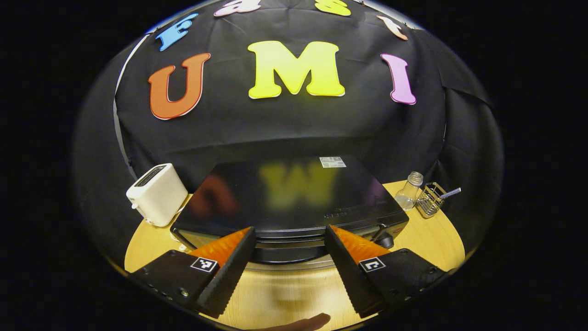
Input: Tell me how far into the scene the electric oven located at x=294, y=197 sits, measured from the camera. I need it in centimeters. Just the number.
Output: 18.7
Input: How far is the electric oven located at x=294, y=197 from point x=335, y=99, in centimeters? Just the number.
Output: 41.8
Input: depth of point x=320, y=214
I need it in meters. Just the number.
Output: 0.157
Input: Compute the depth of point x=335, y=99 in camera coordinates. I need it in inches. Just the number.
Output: 17.0
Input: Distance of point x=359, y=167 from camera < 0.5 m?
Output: yes
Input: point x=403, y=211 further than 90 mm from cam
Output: yes
